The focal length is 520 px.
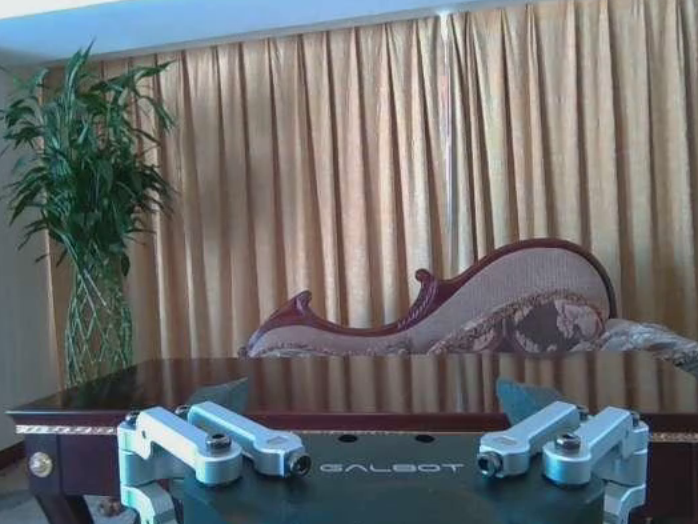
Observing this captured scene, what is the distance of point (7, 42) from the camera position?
274.1 cm

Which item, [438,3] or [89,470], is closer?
[89,470]

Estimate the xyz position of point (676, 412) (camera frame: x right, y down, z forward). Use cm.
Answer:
(45.5, 21.0, 71.6)

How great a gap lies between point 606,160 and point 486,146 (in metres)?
0.63

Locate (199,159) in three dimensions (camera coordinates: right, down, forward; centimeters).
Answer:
(-90.2, -61.9, 314.5)

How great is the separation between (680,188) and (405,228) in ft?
4.70

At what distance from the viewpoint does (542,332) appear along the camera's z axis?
2.00 meters

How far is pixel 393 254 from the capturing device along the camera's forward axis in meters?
2.94

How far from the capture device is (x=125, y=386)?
1070 mm

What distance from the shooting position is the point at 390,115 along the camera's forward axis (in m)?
2.94

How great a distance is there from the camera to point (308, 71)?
302.2 centimetres

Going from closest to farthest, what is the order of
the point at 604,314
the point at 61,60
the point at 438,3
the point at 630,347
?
the point at 630,347 < the point at 604,314 < the point at 438,3 < the point at 61,60

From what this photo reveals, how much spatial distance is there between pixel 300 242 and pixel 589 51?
188.1cm

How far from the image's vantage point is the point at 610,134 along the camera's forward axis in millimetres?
2747

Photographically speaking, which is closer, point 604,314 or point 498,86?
point 604,314

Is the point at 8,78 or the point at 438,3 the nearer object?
the point at 438,3

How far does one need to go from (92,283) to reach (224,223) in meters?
0.87

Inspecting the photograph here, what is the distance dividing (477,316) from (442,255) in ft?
2.31

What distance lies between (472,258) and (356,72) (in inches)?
48.58

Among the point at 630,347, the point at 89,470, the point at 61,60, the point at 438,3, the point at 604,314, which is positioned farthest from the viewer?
the point at 61,60

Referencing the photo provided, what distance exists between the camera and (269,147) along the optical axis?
3.07 metres

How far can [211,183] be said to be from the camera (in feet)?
10.29

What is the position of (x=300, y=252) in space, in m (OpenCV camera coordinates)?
(-0.282, -0.054, 3.040)
